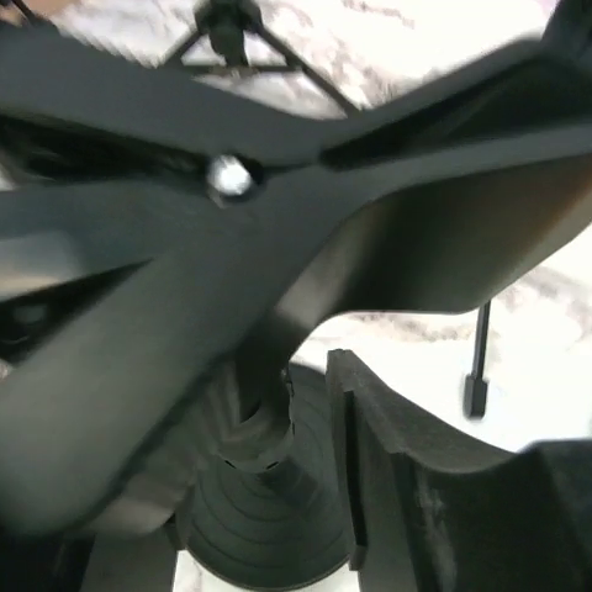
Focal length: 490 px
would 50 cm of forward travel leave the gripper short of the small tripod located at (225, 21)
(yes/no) No
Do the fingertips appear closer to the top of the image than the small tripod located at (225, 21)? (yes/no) No
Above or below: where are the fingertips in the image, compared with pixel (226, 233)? Below
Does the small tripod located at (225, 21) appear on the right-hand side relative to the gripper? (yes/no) No
